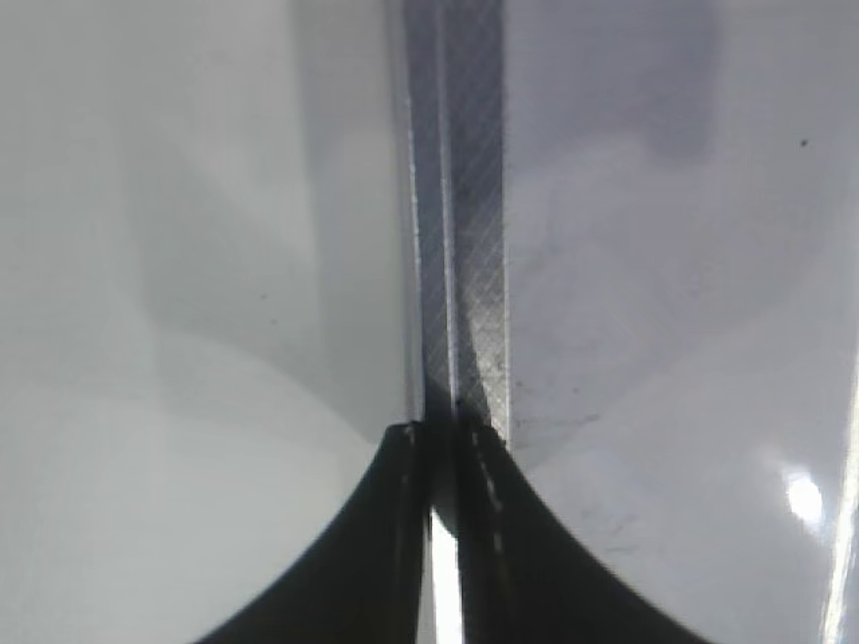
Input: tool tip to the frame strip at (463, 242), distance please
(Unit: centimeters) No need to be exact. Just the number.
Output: 5
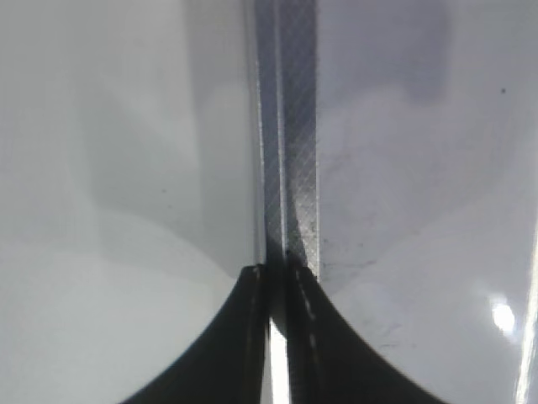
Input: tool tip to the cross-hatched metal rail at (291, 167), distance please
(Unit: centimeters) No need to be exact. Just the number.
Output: 4
